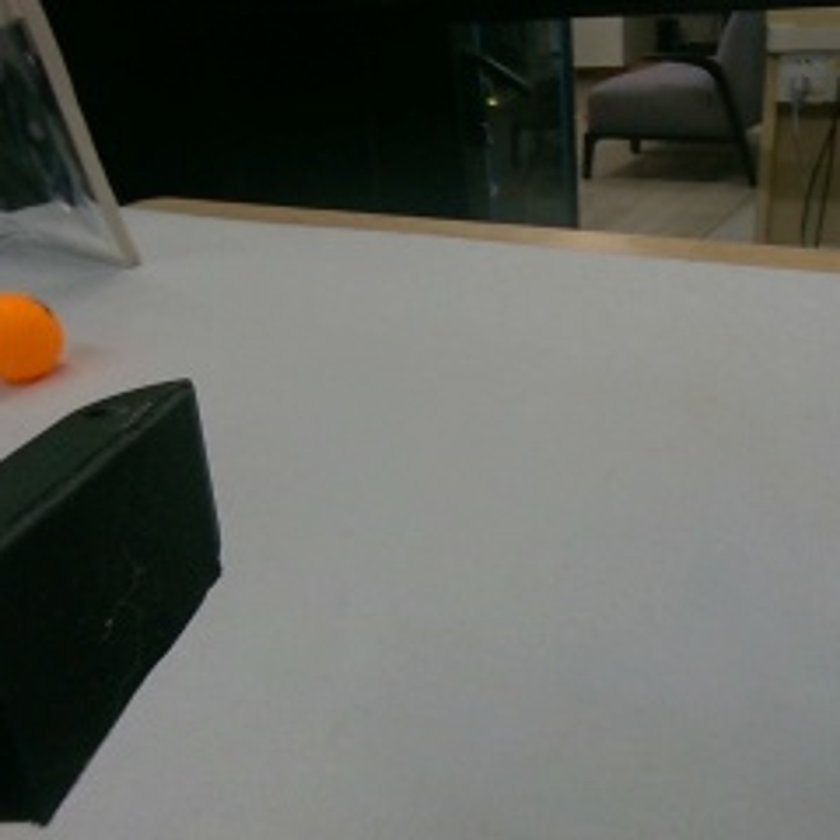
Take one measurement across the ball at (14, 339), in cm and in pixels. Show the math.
Actual span ≈ 4.2 cm
Edge pixels: (14, 292), (14, 383)
Span in the image = 383 - 292 = 91 px
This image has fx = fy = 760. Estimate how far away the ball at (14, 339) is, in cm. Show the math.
Distance = focal length * actual span / span in the image = 760 * 4.2 / 91 = 35.1 cm
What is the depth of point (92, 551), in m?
0.067
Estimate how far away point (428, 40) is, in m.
1.476
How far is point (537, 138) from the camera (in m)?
2.109
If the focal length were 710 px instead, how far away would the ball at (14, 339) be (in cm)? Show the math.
Distance = focal length * actual span / span in the image = 710 * 4.2 / 91 = 32.8 cm
